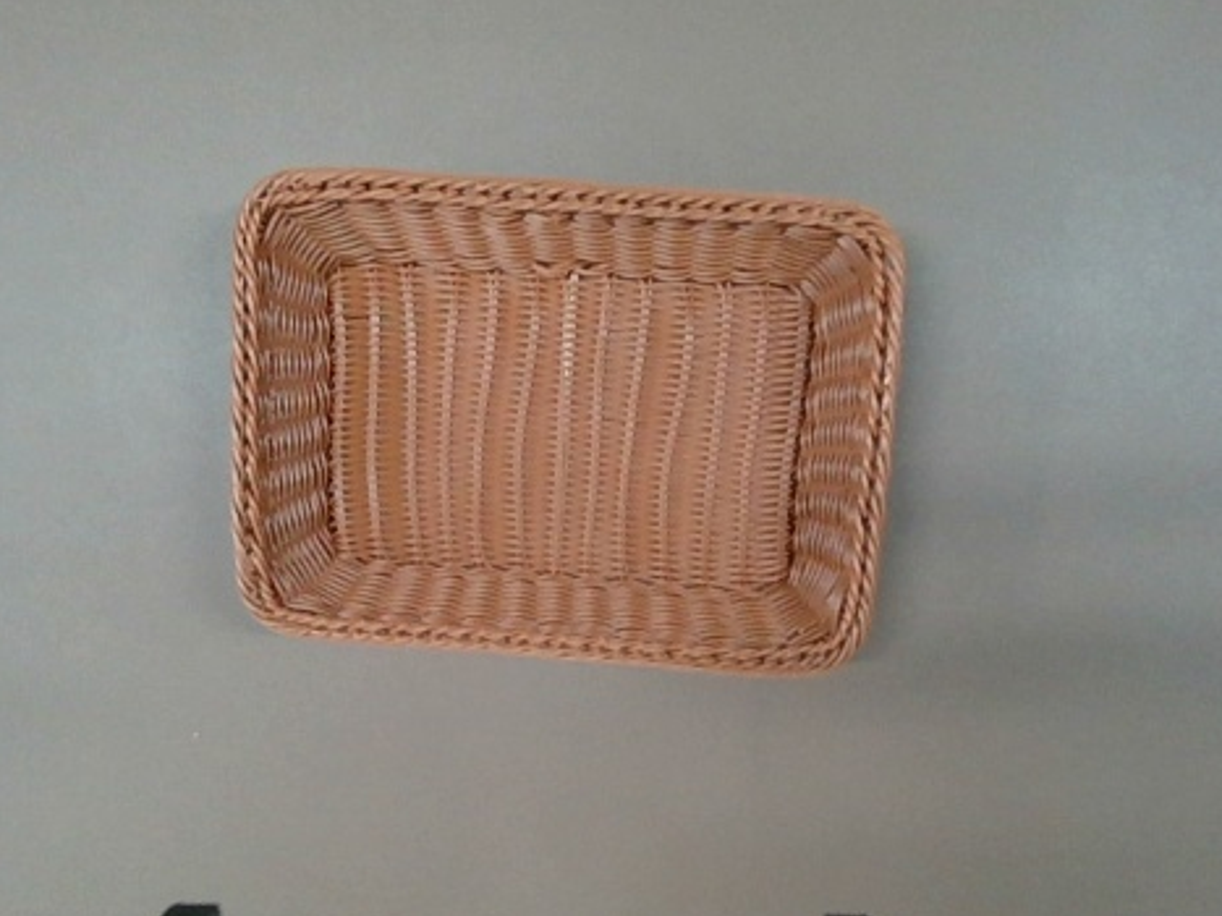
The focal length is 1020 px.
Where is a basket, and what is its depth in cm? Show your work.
Location: (574, 420)
Edges: (235, 399), (888, 442)
Size in the image = sqrt((888 - 235)**2 + (442 - 399)**2) = 654 px
Physical size ~ 34.4 cm
Depth = focal length * physical size / size in the image = 1020 * 34.4 / 654 = 53.7 cm
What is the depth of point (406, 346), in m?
0.58
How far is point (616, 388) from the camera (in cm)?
58.0
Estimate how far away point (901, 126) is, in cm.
55.2
